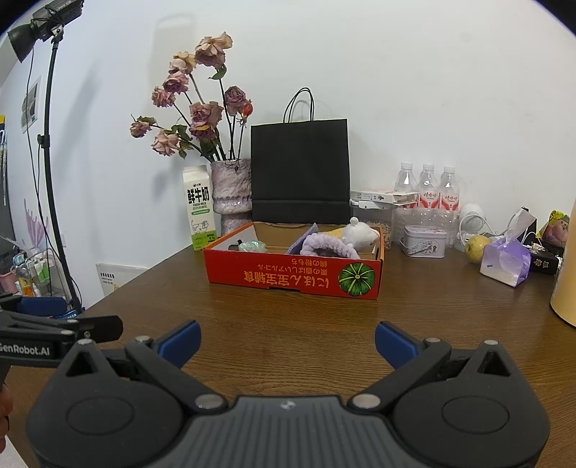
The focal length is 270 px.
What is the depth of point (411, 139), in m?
0.63
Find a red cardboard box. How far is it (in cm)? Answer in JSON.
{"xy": [291, 279], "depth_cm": 46.3}
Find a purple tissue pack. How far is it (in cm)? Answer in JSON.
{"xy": [506, 260], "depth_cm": 42.6}
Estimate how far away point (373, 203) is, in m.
0.62
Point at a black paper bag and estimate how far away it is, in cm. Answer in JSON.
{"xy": [300, 169], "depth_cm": 63.9}
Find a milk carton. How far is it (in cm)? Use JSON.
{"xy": [200, 212], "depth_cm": 70.5}
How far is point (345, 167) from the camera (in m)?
0.60
